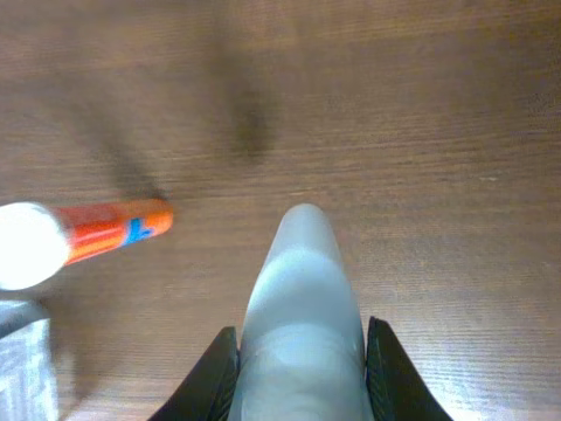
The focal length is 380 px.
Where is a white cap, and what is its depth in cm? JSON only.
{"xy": [19, 241], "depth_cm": 15.3}
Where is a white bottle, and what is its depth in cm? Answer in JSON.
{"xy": [302, 384], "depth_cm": 7.5}
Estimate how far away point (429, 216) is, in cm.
27.1
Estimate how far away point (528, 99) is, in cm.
25.9
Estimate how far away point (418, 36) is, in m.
0.262
